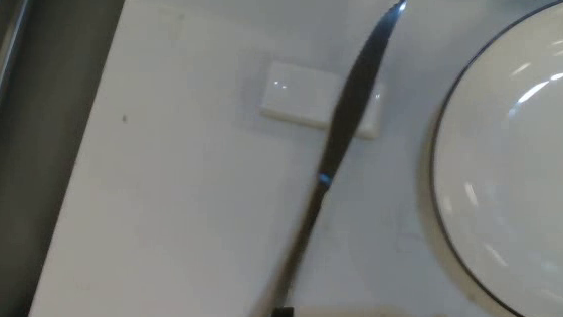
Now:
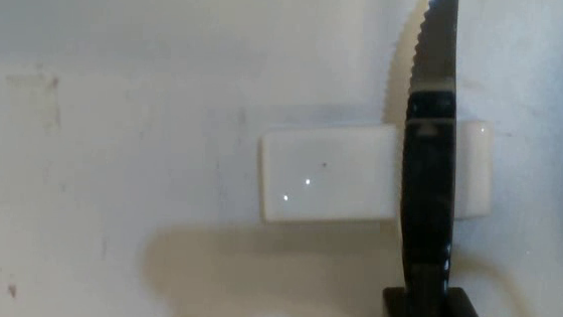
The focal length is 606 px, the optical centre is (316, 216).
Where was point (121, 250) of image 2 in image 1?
[185, 109]
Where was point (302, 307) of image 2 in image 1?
[267, 164]
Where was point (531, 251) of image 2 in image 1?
[395, 164]
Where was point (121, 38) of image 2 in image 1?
[220, 2]
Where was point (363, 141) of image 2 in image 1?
[320, 78]
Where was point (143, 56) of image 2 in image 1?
[227, 13]
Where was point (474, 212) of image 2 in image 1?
[365, 128]
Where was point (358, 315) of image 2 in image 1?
[295, 176]
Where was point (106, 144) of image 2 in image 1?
[195, 53]
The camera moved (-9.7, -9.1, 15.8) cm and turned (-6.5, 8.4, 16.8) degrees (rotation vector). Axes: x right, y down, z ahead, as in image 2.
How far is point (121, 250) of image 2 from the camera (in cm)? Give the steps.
In image 1: (185, 109)
Lens distortion: small
Corrected for the turn = (185, 109) rotated by (6.5, -8.4, -16.8) degrees = (47, 90)
Parallax in y = 90 - 250 = -160 px
Pixels from centre = 90 - 216 = -126 px
Depth = (focal length * move down - pixels from centre * move ahead) / parallax = (606 * (-9.1) - (-126) * 15.8) / (-160) = (-5514.6 - (-1990.8)) / (-160) = -3523.8 / (-160) = 22.0 cm
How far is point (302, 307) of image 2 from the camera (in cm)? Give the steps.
In image 1: (267, 164)
Lens distortion: small
Corrected for the turn = (267, 164) rotated by (6.5, -8.4, -16.8) degrees = (152, 123)
Parallax in y = 123 - 307 = -184 px
Pixels from centre = 123 - 216 = -93 px
Depth = (focal length * move down - pixels from centre * move ahead) / parallax = (606 * (-9.1) - (-93) * 15.8) / (-184) = (-5514.6 - (-1469.4)) / (-184) = -4045.2 / (-184) = 22.0 cm
